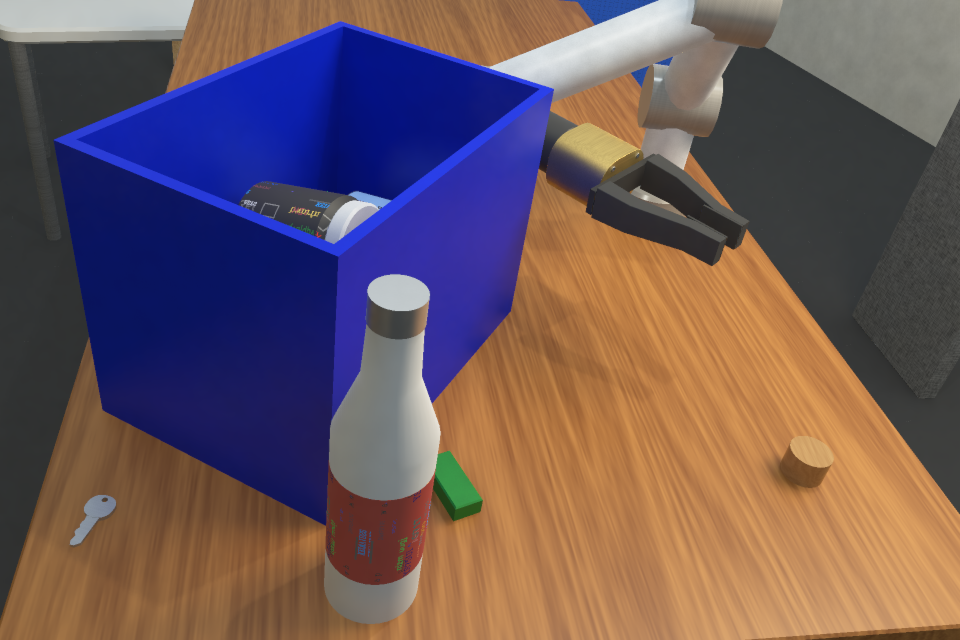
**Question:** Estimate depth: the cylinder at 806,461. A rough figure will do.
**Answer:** 0.66 m

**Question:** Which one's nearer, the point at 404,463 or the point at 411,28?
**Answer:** the point at 404,463

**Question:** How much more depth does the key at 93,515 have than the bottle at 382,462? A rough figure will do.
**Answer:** 0.12 m

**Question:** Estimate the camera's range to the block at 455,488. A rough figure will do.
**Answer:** 0.60 m

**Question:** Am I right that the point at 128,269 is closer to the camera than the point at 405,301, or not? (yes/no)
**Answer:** no

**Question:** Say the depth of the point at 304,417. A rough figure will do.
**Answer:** 0.53 m

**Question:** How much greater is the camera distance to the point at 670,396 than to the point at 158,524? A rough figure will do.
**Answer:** 0.17 m

